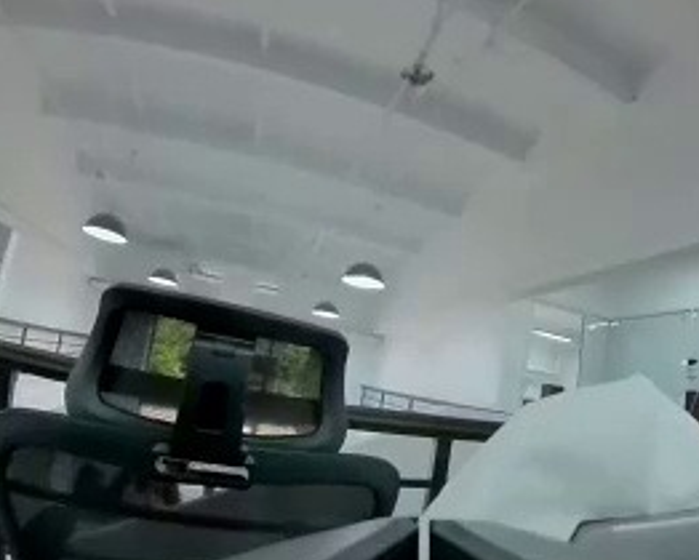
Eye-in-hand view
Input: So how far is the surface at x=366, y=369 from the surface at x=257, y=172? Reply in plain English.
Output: The surface at x=366, y=369 and the surface at x=257, y=172 are 3.20m apart.
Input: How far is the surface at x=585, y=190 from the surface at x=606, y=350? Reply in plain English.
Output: Straight-line distance, the surface at x=585, y=190 to the surface at x=606, y=350: 2.42m.
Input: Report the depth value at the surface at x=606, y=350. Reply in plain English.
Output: The estimated depth of the surface at x=606, y=350 from the camera is 4.23m.
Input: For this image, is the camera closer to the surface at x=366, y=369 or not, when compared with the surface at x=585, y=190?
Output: no
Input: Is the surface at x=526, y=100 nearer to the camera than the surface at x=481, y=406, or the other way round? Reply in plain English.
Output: In the depth comparison of the surface at x=481, y=406 and the surface at x=526, y=100, the closer one is the surface at x=526, y=100.
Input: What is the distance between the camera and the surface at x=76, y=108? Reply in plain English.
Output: The surface at x=76, y=108 appears at a camera distance of 4.01m.
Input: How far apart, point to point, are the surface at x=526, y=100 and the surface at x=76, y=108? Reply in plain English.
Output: Taking depth into account, the surface at x=526, y=100 and the surface at x=76, y=108 are 4.59m apart.
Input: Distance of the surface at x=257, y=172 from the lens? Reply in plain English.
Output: Relative to the camera, the surface at x=257, y=172 sits at a depth of 4.69m.
